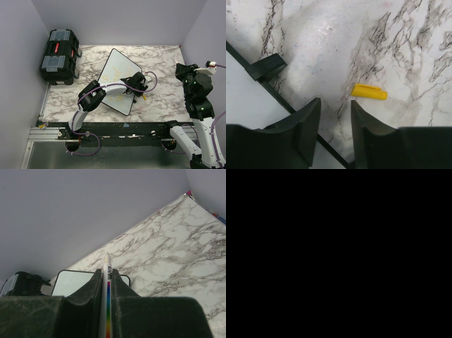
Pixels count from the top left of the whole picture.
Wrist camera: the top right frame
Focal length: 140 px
(1) 0.03 m: is the yellow marker cap located at <369, 92> wider than that?
Solution: No.
(2) Estimate depth: the yellow marker cap located at <369, 92>. Measure in metres.
Solution: The yellow marker cap located at <369, 92> is at a depth of 0.158 m.
